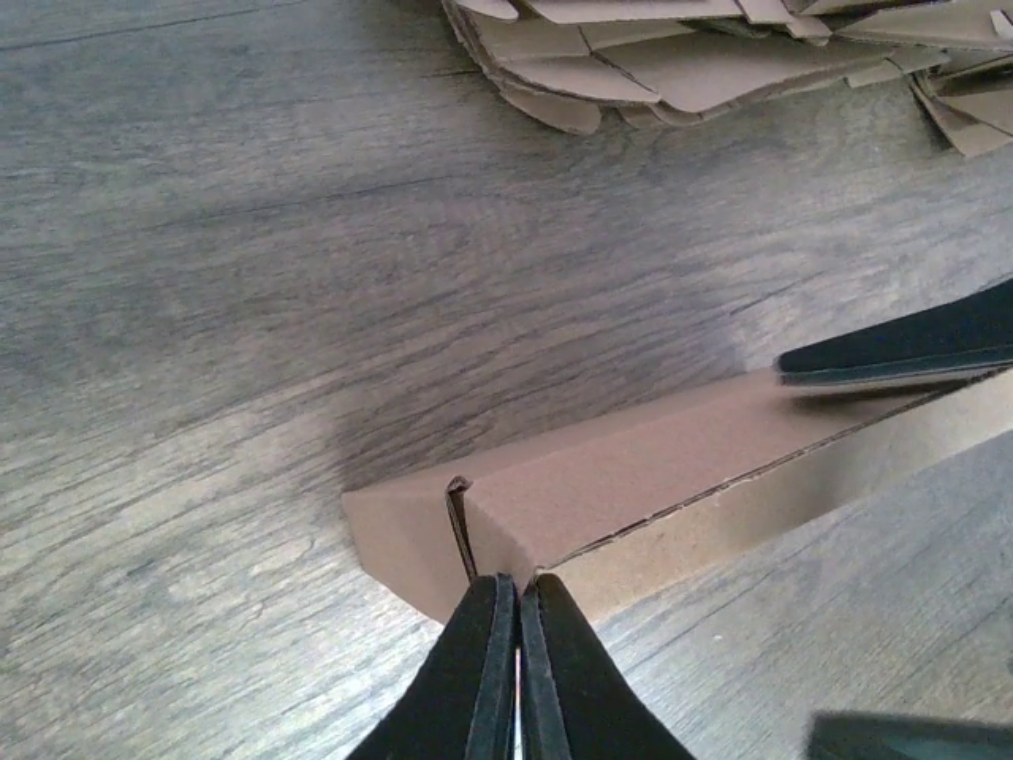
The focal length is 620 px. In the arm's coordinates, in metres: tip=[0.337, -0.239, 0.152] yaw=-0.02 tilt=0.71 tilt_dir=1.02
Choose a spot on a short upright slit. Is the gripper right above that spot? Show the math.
Short upright slit: pixel (461, 531)
Going straight down, the gripper lands at: (424, 570)
Error right in the image ≈ 0.000 m
Error up in the image ≈ 0.011 m
Image right, in the arm's axes = (cos(yaw), sin(yaw)) = (cos(-0.02), sin(-0.02)) = (1.000, -0.020)
Image up, in the arm's axes = (-sin(yaw), cos(yaw)) = (0.020, 1.000)
Move = error right × image right + error up × image up = 0.000 × (1.000, -0.020) + 0.011 × (0.020, 1.000) = (0.000, 0.011) m
Goal = tip + move = (0.337, -0.239) + (0.000, 0.011) = (0.337, -0.228) m
Distance to move = √(0.000² + 0.011²) = 0.011 m
Lined up (within 0.02 m)? 0.011 < 0.02, so yes
